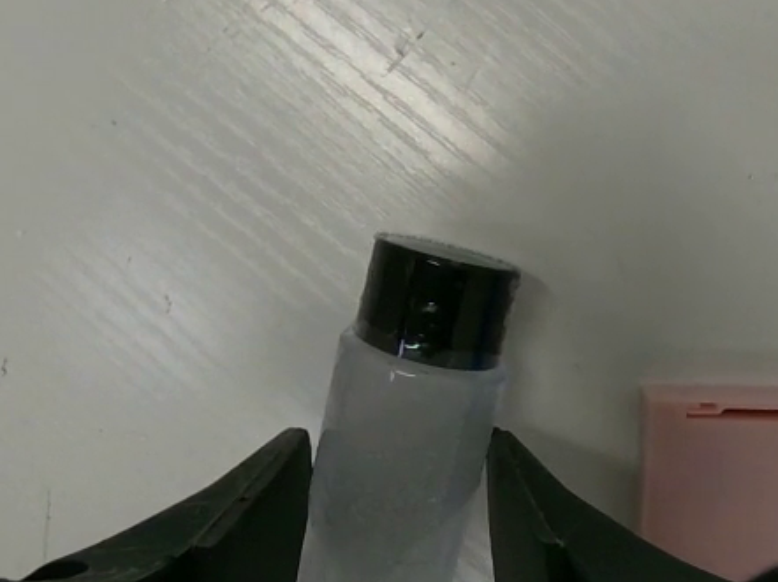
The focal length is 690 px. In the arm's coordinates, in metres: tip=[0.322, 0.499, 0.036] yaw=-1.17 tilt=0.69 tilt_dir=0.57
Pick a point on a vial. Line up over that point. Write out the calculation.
Vial: at (418, 380)
Spot straight below the gripper: (396, 445)
Gap right in the image: about 0.007 m
Gap up in the image: about 0.019 m
Image right, in the arm's axes = (cos(yaw), sin(yaw)) = (cos(-1.17), sin(-1.17)) = (0.390, -0.921)
Image up, in the arm's axes = (-sin(yaw), cos(yaw)) = (0.921, 0.390)
Move = gap right * image right + gap up * image up = 0.007 * (0.390, -0.921) + 0.019 * (0.921, 0.390) = (0.020, 0.001) m
New position = tip + move = (0.322, 0.499) + (0.020, 0.001) = (0.342, 0.500) m
Length of the move = sqrt(0.020^2 + 0.001^2) = 0.02002 m
Already lined up (within 0.02 m)? 0.02002 >= 0.02, so no
